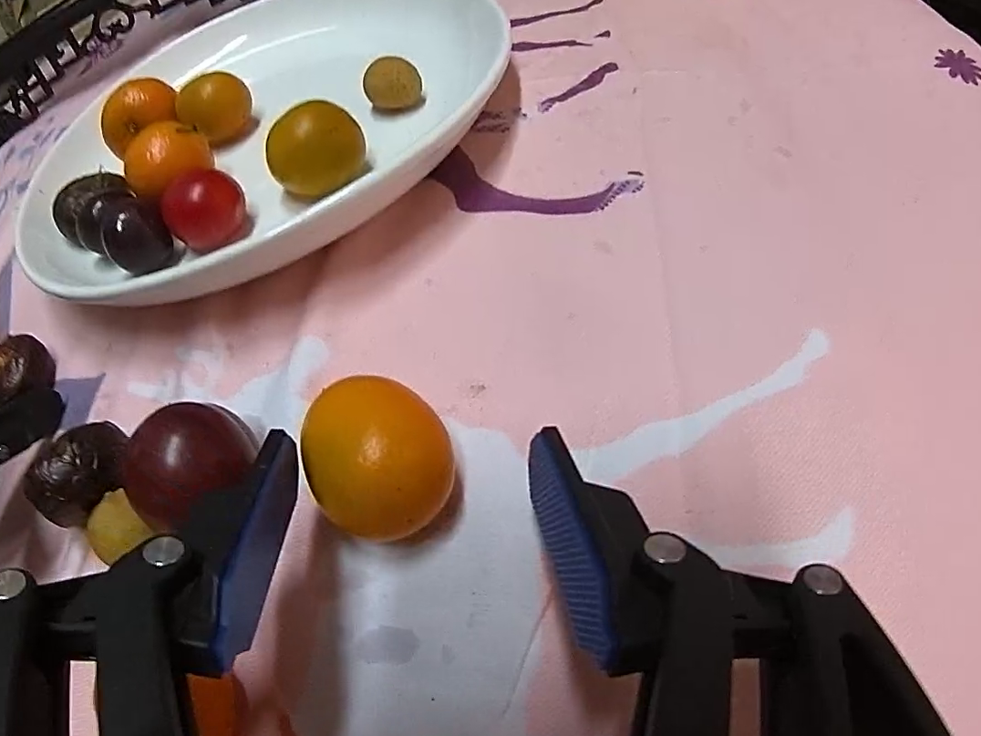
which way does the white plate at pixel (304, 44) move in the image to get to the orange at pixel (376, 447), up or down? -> down
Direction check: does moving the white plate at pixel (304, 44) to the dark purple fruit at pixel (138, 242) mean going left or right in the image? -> left
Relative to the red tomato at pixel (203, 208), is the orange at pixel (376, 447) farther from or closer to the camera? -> closer
